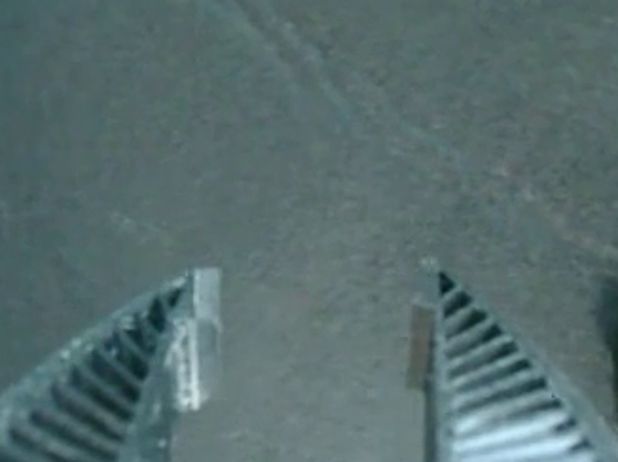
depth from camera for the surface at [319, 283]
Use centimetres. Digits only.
26.8
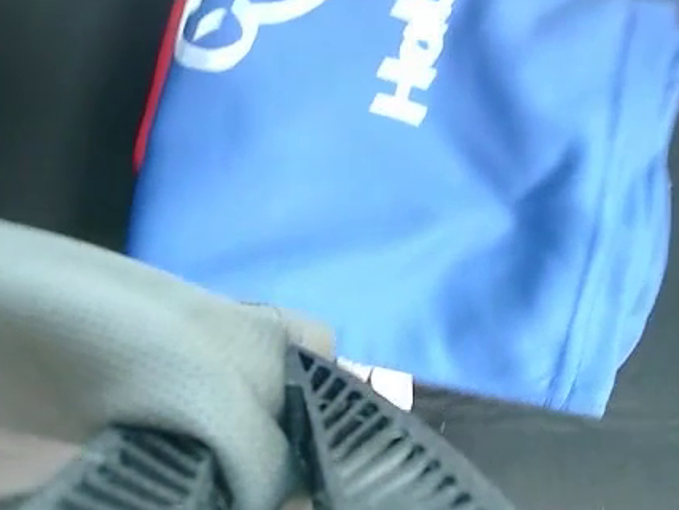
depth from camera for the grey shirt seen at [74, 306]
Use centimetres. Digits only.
10.6
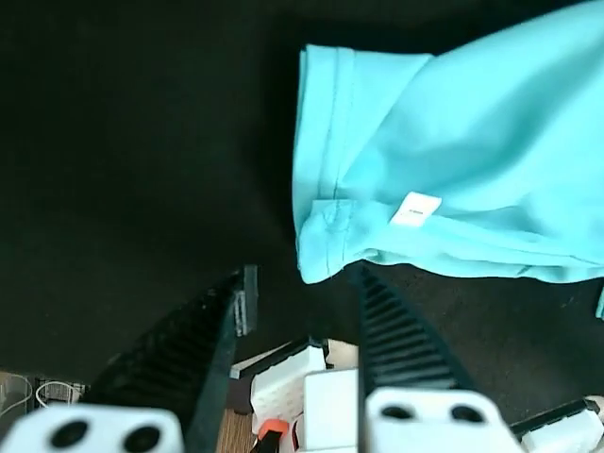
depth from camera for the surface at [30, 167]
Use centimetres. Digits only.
20.5
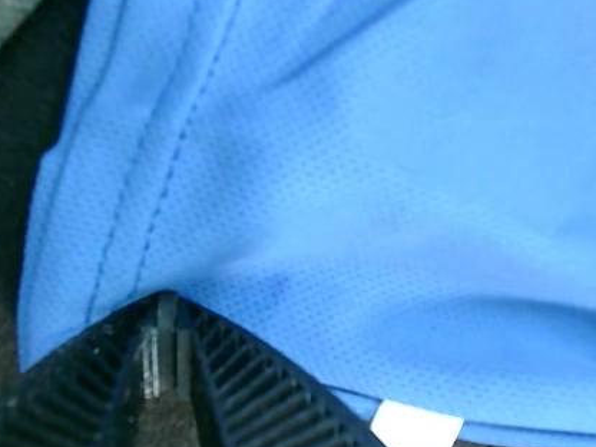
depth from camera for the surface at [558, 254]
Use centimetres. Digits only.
15.0
